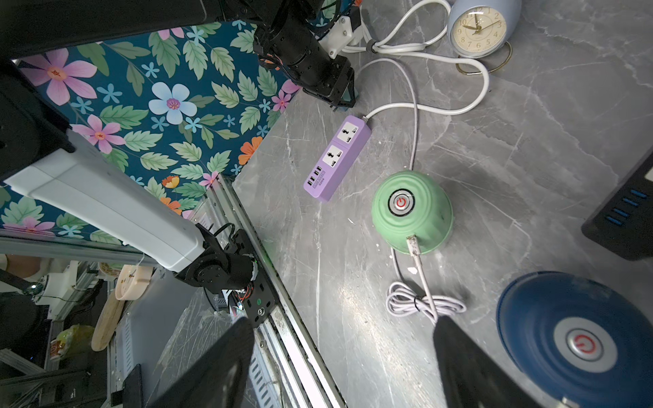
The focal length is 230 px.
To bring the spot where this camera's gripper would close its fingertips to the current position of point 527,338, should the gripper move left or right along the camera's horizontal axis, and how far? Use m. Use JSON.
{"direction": "right", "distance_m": 0.138}

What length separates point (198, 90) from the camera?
53.9 centimetres

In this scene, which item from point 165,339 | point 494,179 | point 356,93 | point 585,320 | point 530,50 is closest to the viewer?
point 585,320

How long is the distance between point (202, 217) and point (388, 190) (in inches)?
23.42

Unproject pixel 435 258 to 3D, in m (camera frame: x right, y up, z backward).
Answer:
(0.136, -0.076, -0.315)

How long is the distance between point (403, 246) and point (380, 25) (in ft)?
1.614

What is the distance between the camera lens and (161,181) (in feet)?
1.956

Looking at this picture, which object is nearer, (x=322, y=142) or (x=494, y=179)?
(x=494, y=179)

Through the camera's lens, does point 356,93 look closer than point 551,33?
No

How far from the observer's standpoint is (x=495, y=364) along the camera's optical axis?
7.0 centimetres

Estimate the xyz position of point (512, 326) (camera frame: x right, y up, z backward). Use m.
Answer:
(0.137, -0.093, -0.179)

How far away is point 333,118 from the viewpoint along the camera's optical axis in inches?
19.75

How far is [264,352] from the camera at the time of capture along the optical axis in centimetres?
40.7

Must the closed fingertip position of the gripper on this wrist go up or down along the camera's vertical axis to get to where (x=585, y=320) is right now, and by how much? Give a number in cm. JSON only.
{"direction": "down", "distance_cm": 2.6}

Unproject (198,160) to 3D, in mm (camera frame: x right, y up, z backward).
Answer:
(-379, 96, -622)

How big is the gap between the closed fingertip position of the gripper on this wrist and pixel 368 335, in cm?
27.3

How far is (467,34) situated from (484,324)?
36.4 centimetres

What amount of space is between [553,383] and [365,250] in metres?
0.242

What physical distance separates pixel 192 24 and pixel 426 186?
0.283 metres

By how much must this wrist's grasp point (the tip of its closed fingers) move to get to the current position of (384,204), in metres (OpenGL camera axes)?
(0.052, 0.045, -0.159)

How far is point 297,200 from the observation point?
48.3 centimetres

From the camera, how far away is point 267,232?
499 mm

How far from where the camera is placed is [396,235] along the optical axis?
0.792 ft

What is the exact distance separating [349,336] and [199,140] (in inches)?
22.30

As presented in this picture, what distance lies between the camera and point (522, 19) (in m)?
0.352

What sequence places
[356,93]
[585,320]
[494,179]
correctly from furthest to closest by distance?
[356,93]
[494,179]
[585,320]

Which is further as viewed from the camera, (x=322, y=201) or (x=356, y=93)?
(x=356, y=93)
